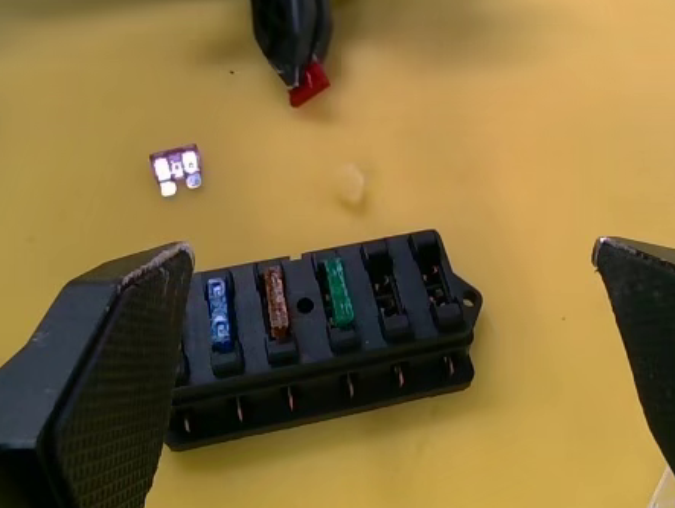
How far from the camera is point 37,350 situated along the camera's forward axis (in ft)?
0.22

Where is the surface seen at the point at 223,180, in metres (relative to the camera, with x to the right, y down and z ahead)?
(-0.044, -0.028, 0.227)

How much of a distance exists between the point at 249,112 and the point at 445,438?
0.479 ft

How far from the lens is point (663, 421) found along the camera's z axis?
0.287ft

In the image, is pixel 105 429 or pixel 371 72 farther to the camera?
pixel 371 72

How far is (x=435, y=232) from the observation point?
0.18 m

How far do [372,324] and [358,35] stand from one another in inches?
6.08

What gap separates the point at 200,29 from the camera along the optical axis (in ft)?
0.87

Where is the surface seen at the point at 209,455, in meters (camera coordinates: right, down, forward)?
(-0.038, 0.060, 0.182)

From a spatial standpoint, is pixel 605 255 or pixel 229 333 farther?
pixel 229 333

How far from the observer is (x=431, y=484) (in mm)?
179

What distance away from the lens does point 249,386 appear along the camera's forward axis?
163mm

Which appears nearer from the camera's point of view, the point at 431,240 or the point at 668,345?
the point at 668,345

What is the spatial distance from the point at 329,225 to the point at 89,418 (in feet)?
0.52

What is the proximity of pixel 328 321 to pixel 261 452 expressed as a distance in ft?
0.16

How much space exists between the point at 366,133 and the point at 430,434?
0.387ft

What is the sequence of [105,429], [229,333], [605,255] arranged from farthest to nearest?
[229,333], [605,255], [105,429]

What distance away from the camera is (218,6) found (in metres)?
0.27

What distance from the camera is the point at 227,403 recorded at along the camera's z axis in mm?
170

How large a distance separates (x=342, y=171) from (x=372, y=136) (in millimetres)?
22

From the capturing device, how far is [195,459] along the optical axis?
0.18 metres

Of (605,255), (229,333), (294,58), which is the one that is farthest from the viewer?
(294,58)

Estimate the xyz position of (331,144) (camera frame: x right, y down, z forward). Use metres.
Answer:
(-0.003, -0.044, 0.236)
